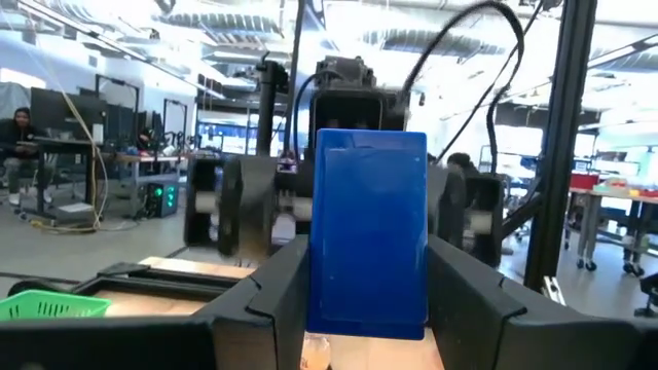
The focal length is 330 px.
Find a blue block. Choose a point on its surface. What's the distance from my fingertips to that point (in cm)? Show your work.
Where the fingertips would meet: at (362, 246), depth ≈ 11.0 cm
Blue block: at (368, 229), depth ≈ 9.4 cm
Forward = object depth - fingertip depth = 9.4 - 11.0 = -1.6 cm
Right of the fingertips ≈ 0.0 cm
Down from the fingertips ≈ -0.8 cm
Distance = √(forward² + right² + down²) = √((-1.6)² + 0.0² + (-0.8)²) = 1.8 cm
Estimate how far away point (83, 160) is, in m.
3.675
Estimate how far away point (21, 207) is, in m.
3.444
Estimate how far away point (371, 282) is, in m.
0.091
